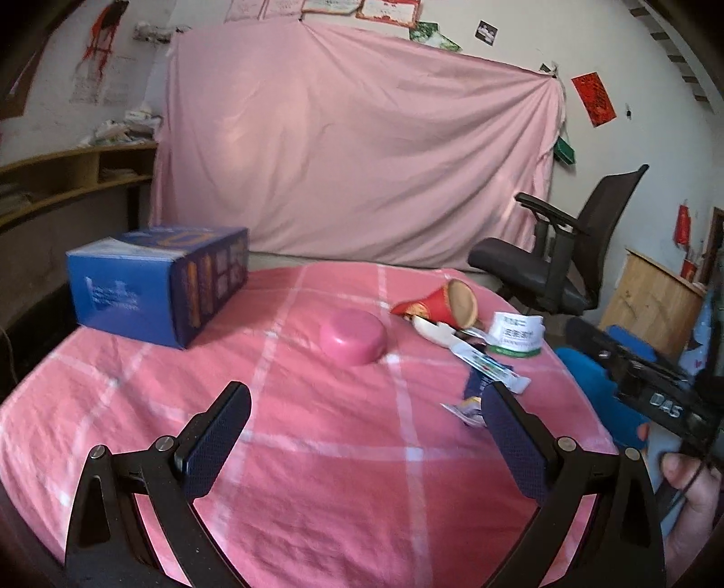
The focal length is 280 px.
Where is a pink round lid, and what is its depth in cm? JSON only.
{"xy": [353, 337], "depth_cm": 22.5}
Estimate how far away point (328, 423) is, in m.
0.166
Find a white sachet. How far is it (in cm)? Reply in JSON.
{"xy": [490, 367], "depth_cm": 21.8}
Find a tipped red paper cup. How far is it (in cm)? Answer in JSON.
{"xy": [446, 304], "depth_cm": 26.0}
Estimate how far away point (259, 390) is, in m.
0.177
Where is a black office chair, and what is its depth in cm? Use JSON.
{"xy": [556, 253], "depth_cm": 57.8}
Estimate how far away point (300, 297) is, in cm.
29.9
